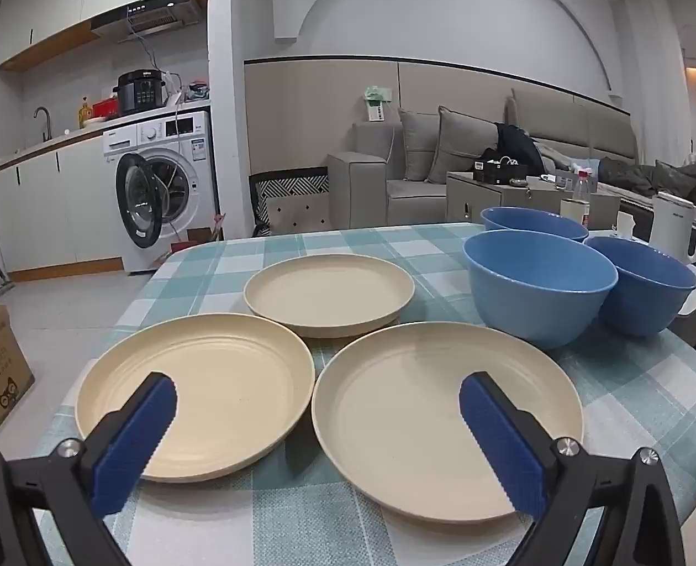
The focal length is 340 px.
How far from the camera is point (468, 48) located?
78.32 inches

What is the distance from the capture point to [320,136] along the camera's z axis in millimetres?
2093

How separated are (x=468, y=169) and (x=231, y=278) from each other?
171.6cm

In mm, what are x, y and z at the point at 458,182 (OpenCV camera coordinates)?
(449, -401, 1276)

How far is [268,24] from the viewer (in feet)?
5.69

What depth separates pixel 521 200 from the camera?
39.62 inches

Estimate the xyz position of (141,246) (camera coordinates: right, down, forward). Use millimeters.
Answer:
(-1017, -177, 1447)

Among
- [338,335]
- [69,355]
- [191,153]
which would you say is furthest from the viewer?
[191,153]

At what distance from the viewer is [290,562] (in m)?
0.13

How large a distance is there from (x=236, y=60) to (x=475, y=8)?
1.91m

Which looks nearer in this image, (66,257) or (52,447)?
(52,447)

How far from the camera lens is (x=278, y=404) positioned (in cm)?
24.0

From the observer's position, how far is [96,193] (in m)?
1.51

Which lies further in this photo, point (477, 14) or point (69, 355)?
point (477, 14)

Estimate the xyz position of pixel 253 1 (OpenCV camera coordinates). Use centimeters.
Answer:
(-58.5, -189.3, 163.3)

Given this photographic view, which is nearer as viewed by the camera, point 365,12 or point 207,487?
point 207,487

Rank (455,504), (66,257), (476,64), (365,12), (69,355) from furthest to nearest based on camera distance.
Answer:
(476,64) > (365,12) > (66,257) > (69,355) > (455,504)

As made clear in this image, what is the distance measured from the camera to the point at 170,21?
4.930ft

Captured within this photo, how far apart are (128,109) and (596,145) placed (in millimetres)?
3608

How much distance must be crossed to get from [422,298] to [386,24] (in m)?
2.33

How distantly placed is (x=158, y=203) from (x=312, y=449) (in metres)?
1.40

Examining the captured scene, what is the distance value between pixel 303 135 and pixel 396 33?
3.383ft

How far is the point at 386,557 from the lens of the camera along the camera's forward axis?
134 millimetres
